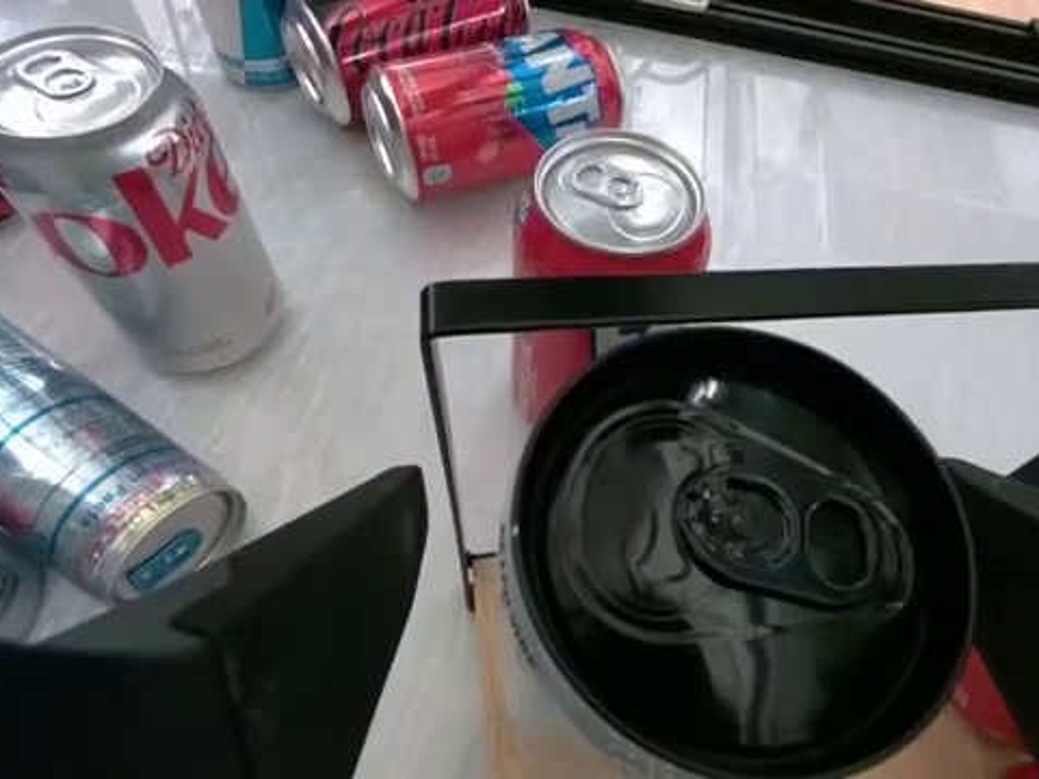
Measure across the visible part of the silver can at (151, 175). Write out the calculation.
Actual size ≈ 6.4 cm
Endpoints: (57, 252), (210, 128)
Apparent size = √((210 − 57)² + (252 − 128)²) = 197 px
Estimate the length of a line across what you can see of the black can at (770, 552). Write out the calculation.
Actual size ≈ 5.9 cm
Endpoints: (505, 552), (970, 552)
Apparent size = 970 − 505 = 465 px
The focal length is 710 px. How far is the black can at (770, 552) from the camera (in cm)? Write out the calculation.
Depth = focal length × actual size ÷ apparent size = 710 × 5.9 ÷ 465 = 9.0 cm
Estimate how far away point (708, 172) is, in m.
0.420
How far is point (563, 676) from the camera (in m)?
0.080
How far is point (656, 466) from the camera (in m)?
0.095
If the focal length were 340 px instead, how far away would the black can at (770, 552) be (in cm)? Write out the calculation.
Depth = focal length × actual size ÷ apparent size = 340 × 5.9 ÷ 465 = 4.3 cm
